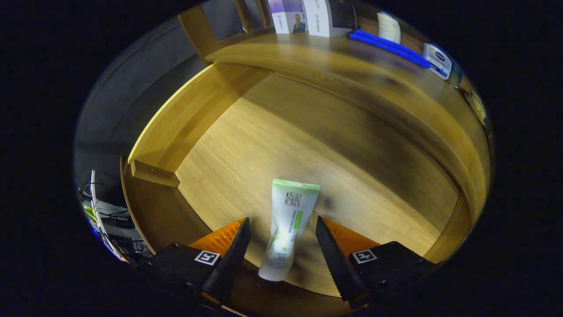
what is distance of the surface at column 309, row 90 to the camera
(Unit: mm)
208 millimetres

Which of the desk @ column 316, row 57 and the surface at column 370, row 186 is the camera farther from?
the surface at column 370, row 186

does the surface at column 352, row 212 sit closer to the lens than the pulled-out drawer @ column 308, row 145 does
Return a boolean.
true

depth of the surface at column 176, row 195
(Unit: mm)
169 millimetres

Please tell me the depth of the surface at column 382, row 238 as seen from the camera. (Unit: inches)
5.2 inches

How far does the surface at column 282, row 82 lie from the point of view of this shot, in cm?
22.0 centimetres

